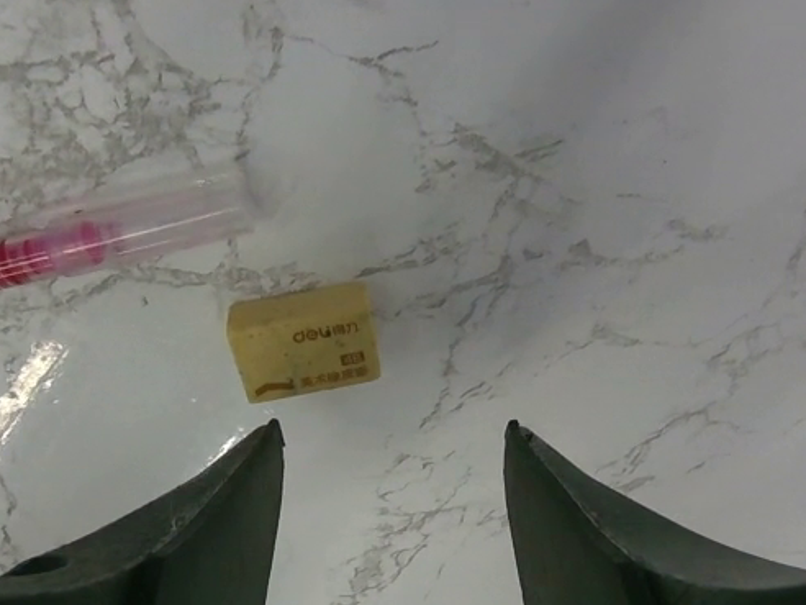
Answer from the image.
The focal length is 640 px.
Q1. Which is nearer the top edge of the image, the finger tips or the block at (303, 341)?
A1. The block at (303, 341)

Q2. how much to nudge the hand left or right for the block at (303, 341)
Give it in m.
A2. Left: 0.020 m

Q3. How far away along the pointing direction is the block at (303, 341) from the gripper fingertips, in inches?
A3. 0.6 in

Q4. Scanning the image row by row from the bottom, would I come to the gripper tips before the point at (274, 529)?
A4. No

